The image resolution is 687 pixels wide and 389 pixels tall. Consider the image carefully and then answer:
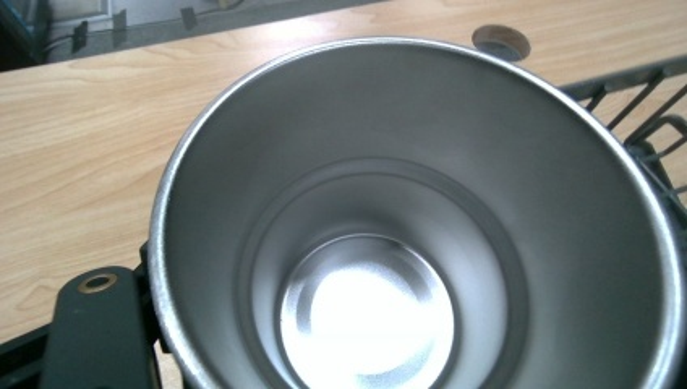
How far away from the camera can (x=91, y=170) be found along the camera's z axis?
223 mm

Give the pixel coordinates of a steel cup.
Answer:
(413, 235)

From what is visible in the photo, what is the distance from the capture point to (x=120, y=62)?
0.275 m

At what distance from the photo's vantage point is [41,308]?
0.591 ft

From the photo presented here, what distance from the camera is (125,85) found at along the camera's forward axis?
0.262 metres

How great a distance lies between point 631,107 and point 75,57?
5.088 ft

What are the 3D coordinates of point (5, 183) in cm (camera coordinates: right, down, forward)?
(-21.0, -0.7, 21.7)

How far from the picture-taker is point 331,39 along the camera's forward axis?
0.292 m

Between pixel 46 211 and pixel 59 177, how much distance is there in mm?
24

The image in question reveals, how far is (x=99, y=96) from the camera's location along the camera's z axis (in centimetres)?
25.6

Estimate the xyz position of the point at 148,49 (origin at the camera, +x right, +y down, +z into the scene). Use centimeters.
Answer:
(-15.8, -11.8, 28.3)

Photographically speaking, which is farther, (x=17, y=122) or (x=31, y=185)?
(x=17, y=122)

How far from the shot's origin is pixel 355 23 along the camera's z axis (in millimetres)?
304

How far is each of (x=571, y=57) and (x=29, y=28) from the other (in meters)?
1.577

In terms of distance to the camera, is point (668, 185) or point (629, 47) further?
point (629, 47)

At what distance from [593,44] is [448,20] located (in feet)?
0.407

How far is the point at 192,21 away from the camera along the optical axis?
131.2 centimetres

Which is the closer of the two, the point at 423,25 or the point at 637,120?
the point at 637,120
